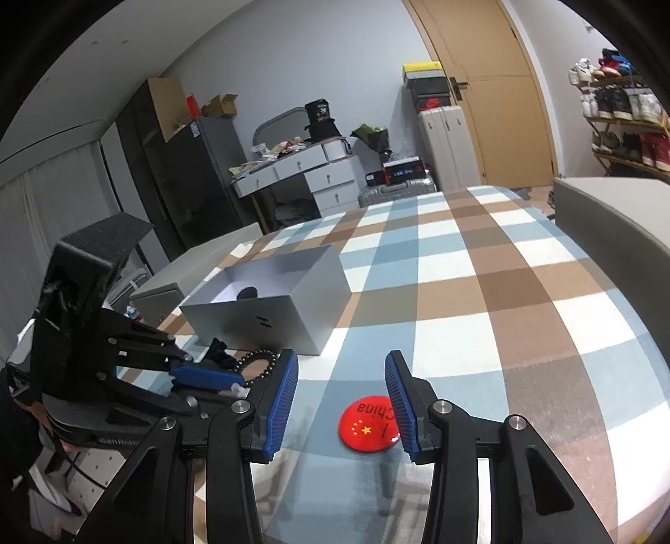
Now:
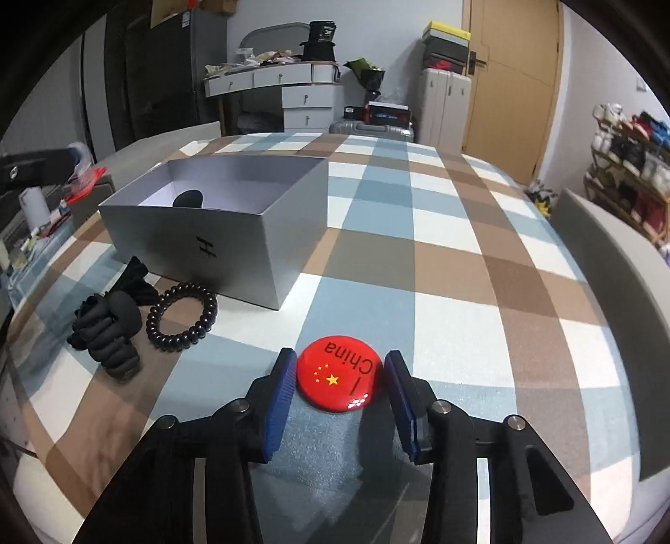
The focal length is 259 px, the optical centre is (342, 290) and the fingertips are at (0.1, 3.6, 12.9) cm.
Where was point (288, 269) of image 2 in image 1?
[322, 327]
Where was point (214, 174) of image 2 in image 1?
[262, 272]
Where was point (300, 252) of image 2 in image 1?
[332, 315]
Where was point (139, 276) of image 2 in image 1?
[221, 350]
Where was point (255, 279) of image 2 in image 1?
[299, 337]
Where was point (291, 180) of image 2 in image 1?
[308, 267]
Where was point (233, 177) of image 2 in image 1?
[277, 271]
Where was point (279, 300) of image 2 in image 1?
[319, 348]
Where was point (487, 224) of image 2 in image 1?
[483, 247]
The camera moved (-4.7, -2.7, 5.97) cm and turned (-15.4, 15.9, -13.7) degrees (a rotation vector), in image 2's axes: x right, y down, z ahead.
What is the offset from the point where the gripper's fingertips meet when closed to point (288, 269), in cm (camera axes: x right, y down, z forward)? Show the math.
In image 1: (322, 327)
Lens distortion: small
With the camera's turn undone = (322, 327) rotated by (15.4, -15.9, 13.7) degrees = (246, 242)
Shift in x = 246 − 288 = -42 px
Pixels from centre = 246 − 342 = -96 px
Depth = (focal length × move right − pixels from centre × move ahead) ÷ shift = (259 × (-4.7) − (-96) × 5.97) ÷ (-42) = (-1217.3 − (-573.12)) ÷ (-42) = -644.18 ÷ (-42) = 15.3 cm
Right of the camera = (x − centre x) × depth ÷ focal length = (288 − 342) × 15.3 ÷ 259 = -3.2 cm
Down from the camera = (y − centre y) × depth ÷ focal length = (269 − 290) × 15.3 ÷ 259 = -1.2 cm
From the fingertips = (right, down, depth) − fingertips = (-3.2, -1.2, 15.3) − (0.1, 3.6, 12.9) = (-3.3, -4.8, 2.4) cm
Would the fingertips close on that exact spot? no
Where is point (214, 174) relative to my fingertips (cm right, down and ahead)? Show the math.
In image 1: (262, 272)
Lens distortion: too large to triangulate
Depth by eye ≈ 20.4 cm
Right of the camera ≈ -12.1 cm
Down from the camera ≈ -10.9 cm
From the fingertips = (right, down, depth) − fingertips = (-12.1, -10.9, 20.4) − (0.1, 3.6, 12.9) = (-12.2, -14.5, 7.5) cm
Would the fingertips close on that exact spot? no
